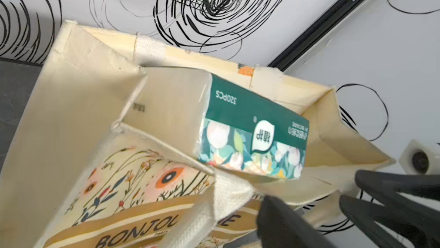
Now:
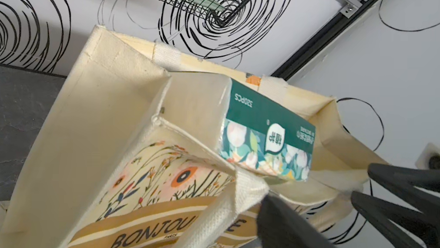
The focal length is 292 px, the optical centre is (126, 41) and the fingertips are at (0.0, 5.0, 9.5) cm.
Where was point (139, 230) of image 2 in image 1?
[124, 231]
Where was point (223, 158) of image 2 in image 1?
[200, 162]
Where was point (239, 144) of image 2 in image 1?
[221, 145]
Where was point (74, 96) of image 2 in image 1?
[48, 94]
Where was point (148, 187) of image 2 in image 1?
[128, 190]
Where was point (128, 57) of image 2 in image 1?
[101, 54]
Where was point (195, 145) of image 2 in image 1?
[167, 150]
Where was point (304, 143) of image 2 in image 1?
[297, 139]
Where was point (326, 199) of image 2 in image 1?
[323, 194]
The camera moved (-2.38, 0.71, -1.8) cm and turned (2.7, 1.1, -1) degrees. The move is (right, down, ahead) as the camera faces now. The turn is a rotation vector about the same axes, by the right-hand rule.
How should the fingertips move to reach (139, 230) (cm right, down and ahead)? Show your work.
In image 1: (124, 231)
Lens distortion: small
Without the rotation = (124, 231) rotated by (-2.7, -1.1, 1) degrees = (115, 251)
Disparity in x = 115 - 139 = -24 px
Pixels from centre = 115 - 126 = -11 px
Depth = (focal length · move right - pixels from centre · move ahead) / disparity = (292 · (-2.38) - (-11) · (-1.8)) / (-24) = (-694.96 - 19.8) / (-24) = -714.76 / (-24) = 29.8 cm
Right of the camera ≈ 1.3 cm
Down from the camera ≈ 18.1 cm
From the fingertips = (right, down, depth) - fingertips = (1.3, 18.1, 29.8) - (0.0, 5.0, 9.5) = (1.3, 13.1, 20.3) cm
Between the fingers? no
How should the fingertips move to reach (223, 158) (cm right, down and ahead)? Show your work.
In image 1: (200, 162)
Lens distortion: small
Without the rotation = (200, 162) rotated by (-2.7, -1.1, 1) degrees = (193, 179)
Disparity in x = 193 - 223 = -30 px
Pixels from centre = 193 - 126 = 67 px
Depth = (focal length · move right - pixels from centre · move ahead) / disparity = (292 · (-2.38) - 67 · (-1.8)) / (-30) = (-694.96 - (-120.6)) / (-30) = -574.36 / (-30) = 19.1 cm
Right of the camera ≈ 6.3 cm
Down from the camera ≈ 7.1 cm
From the fingertips = (right, down, depth) - fingertips = (6.3, 7.1, 19.1) - (0.0, 5.0, 9.5) = (6.3, 2.1, 9.6) cm
Between the fingers? no
